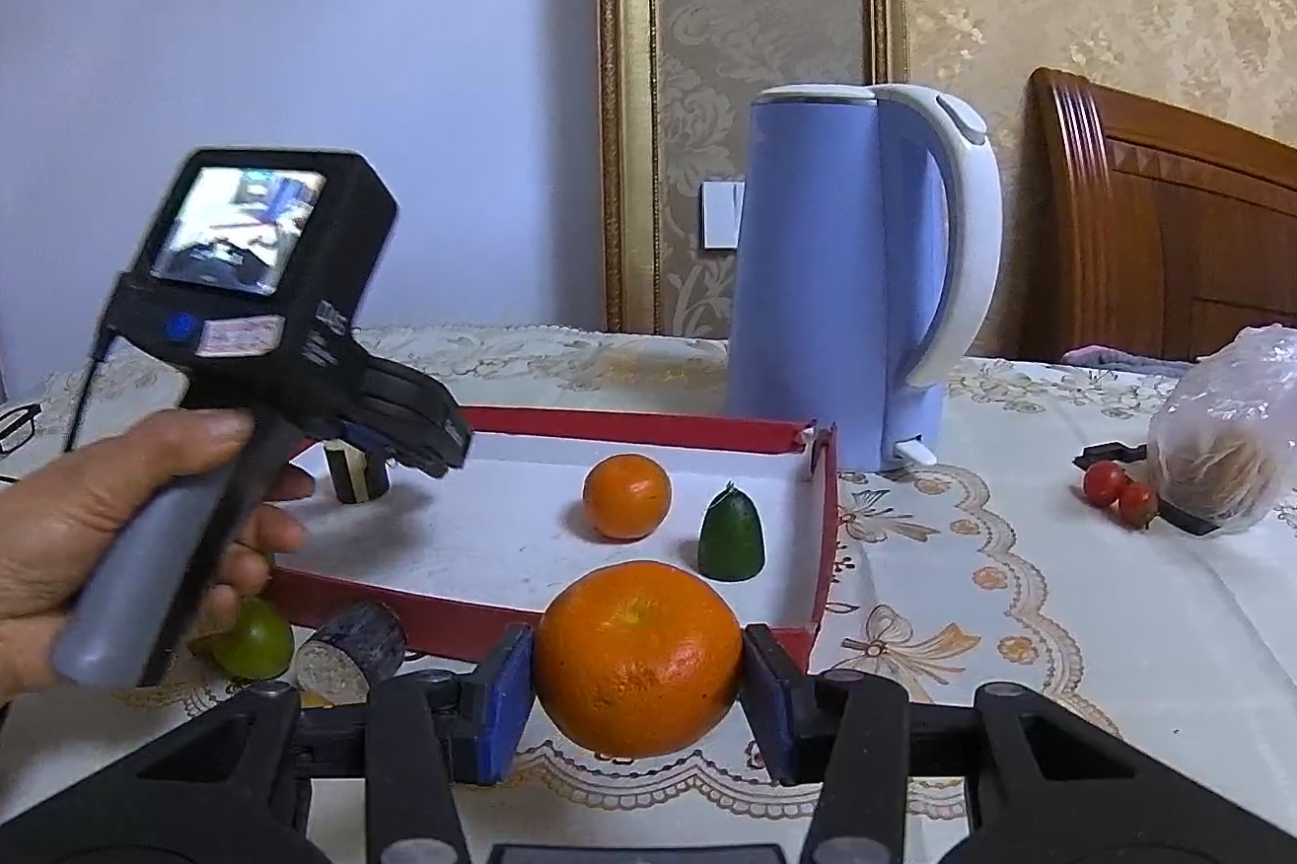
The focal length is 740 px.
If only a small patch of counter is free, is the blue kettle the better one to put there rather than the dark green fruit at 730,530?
no

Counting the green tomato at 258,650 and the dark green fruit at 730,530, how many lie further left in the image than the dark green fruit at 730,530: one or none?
one

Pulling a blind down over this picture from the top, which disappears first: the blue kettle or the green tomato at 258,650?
the blue kettle

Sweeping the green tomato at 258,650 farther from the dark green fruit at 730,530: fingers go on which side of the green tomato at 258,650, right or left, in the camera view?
right

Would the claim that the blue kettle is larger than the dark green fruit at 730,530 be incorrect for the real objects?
no

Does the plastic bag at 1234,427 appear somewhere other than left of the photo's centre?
yes

